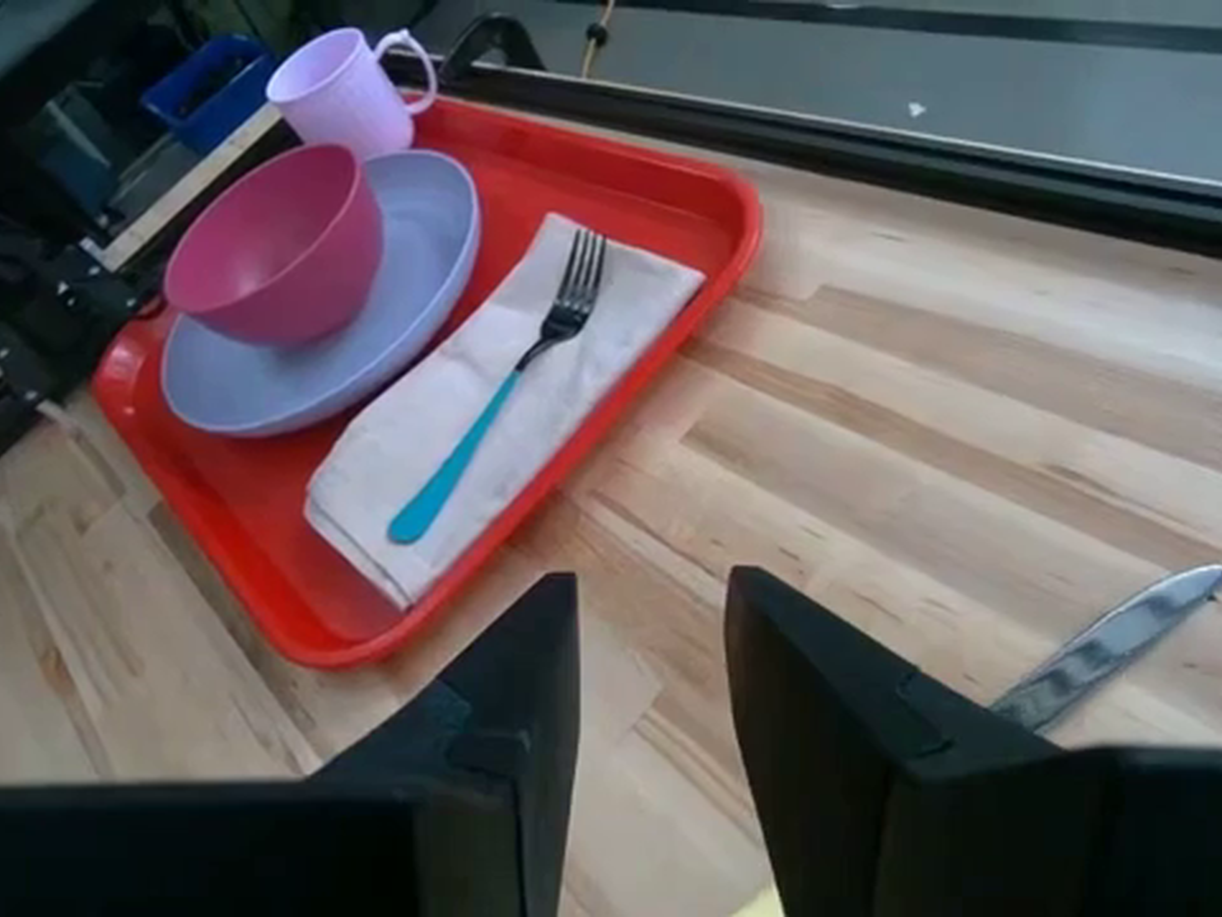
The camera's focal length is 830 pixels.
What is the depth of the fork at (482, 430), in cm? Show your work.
True size ≈ 20.2 cm
Edges: (412, 541), (604, 241)
Size in pixels = √((604 - 412)² + (541 - 241)²) = 356 px
Distance from the camera = focal length · true size / size in pixels = 830 · 20.2 / 356 = 47.1 cm
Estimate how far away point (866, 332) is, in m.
0.398
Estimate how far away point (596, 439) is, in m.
0.425
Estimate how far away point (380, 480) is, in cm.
44.8
